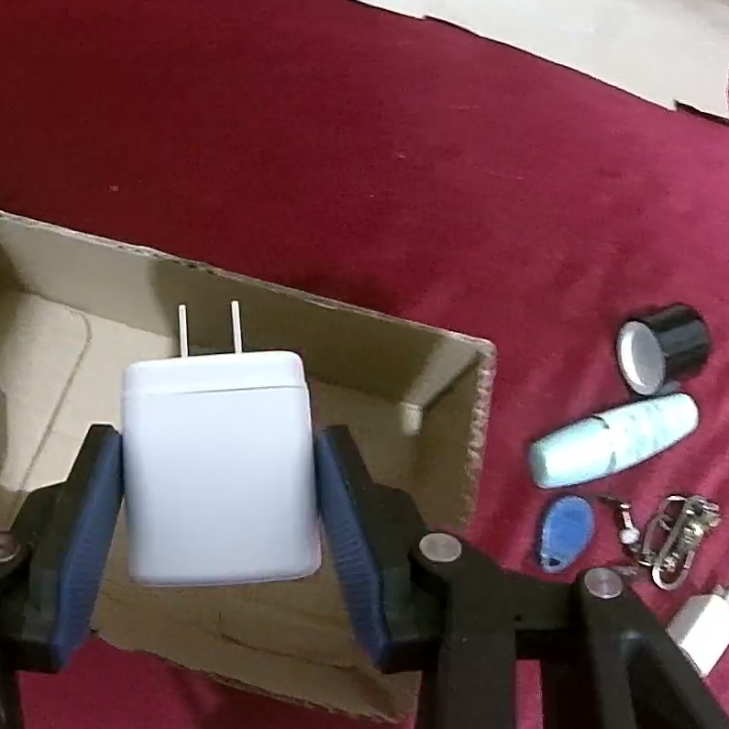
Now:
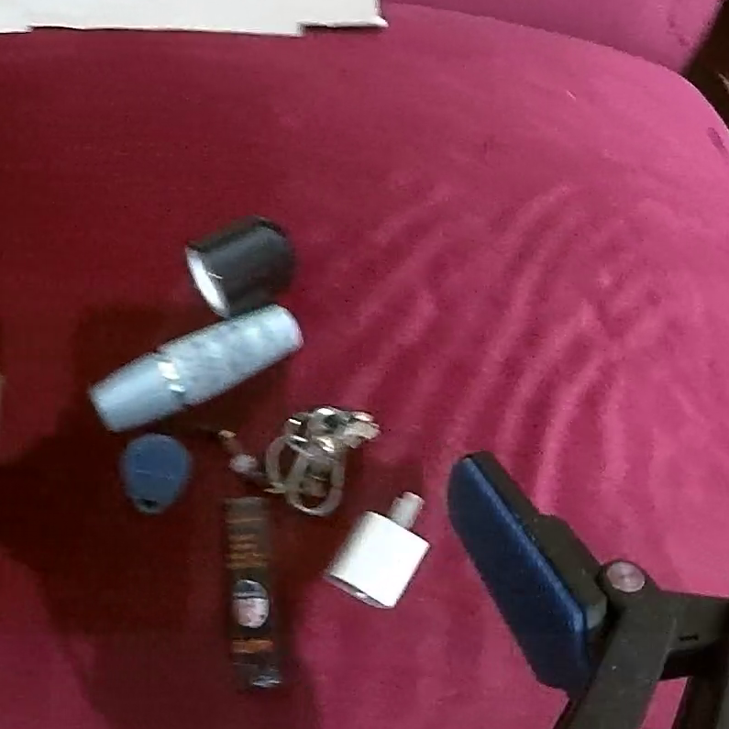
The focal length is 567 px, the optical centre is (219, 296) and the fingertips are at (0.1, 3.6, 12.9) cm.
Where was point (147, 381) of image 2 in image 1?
[589, 444]
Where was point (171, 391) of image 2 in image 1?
[608, 458]
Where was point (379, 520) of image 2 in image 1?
[716, 600]
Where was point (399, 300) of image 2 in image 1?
out of view
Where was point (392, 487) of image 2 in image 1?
[714, 571]
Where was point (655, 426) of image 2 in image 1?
out of view
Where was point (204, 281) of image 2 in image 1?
[629, 353]
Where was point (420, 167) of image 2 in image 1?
out of view
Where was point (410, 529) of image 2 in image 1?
out of view
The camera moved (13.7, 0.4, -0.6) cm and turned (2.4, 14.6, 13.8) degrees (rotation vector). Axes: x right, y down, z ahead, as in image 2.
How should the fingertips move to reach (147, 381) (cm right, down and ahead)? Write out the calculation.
Same point in image 1: (589, 444)
Lens distortion: too large to triangulate
Depth ≈ 22.1 cm
Right of the camera = (x - centre x) × depth / focal length = (147 - 219) × 22.1 / 567 = -2.8 cm
Down from the camera = (y - centre y) × depth / focal length = (381 - 296) × 22.1 / 567 = 3.3 cm
Offset = (right, down, depth) - fingertips = (-2.8, 3.3, 22.1) - (0.1, 3.6, 12.9) = (-2.9, -0.3, 9.2) cm
Between the fingers? no
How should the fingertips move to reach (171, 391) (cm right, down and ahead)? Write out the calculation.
Same point in image 1: (608, 458)
Lens distortion: too large to triangulate
Depth ≈ 22.1 cm
Right of the camera = (x - centre x) × depth / focal length = (171 - 219) × 22.1 / 567 = -1.9 cm
Down from the camera = (y - centre y) × depth / focal length = (391 - 296) × 22.1 / 567 = 3.7 cm
Offset = (right, down, depth) - fingertips = (-1.9, 3.7, 22.1) - (0.1, 3.6, 12.9) = (-2.0, 0.1, 9.2) cm
Between the fingers? no
